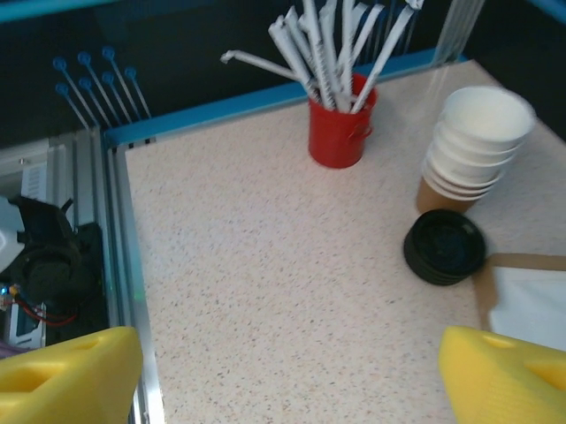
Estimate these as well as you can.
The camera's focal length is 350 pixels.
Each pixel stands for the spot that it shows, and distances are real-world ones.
### Length of the straight line joining the spot at (516, 133) and the spot at (404, 136)?
About 25.1 cm.

### What's the additional depth of the spot at (128, 131) compared with the spot at (516, 133)?
About 28.9 cm.

### Which of the spot at (205, 299) and the spot at (404, 136) is the camera farther from?
The spot at (404, 136).

### For this image, determine the depth of the spot at (287, 133).
About 60.3 cm.

### Tell me the distance from the viewpoint to the spot at (118, 297).
About 45.5 cm.

### Along the viewing direction, how far away is the spot at (233, 71)?
About 63.2 cm.

### If I drew a straight line from the spot at (287, 133) to the spot at (128, 131), how long would it be?
About 29.7 cm.

